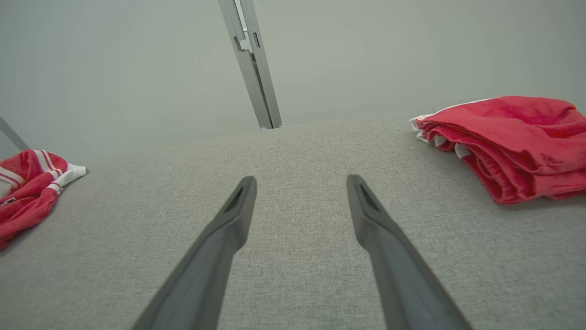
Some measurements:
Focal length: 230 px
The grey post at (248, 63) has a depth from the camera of 24.6in.
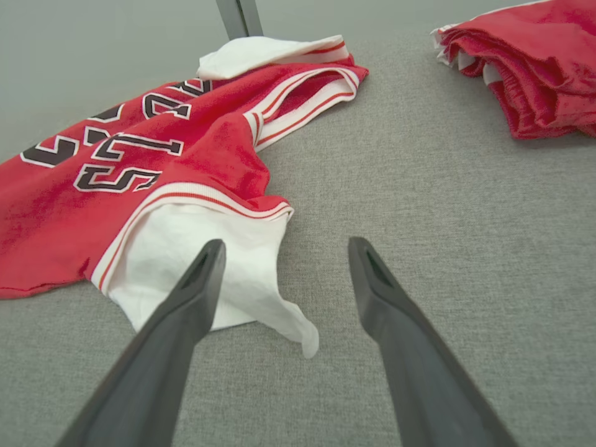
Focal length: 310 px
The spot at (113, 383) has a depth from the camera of 2.3in.
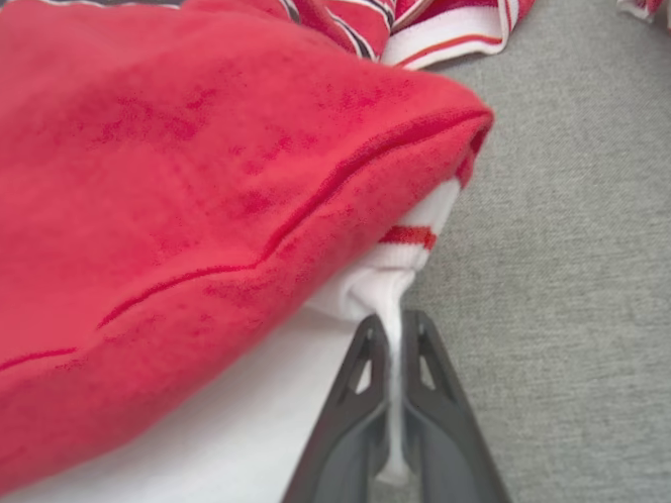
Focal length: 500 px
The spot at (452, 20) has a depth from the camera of 8.3in.
